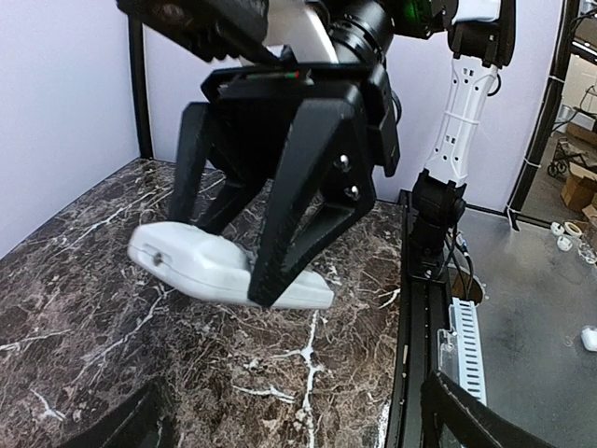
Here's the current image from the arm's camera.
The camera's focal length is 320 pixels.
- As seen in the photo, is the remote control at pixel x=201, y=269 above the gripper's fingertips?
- Yes.
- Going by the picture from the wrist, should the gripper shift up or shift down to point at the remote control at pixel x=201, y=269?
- Should be up.
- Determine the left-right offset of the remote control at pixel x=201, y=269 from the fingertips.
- Around 30 mm to the left.
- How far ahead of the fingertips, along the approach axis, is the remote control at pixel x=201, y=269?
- 19 mm from the fingertips.
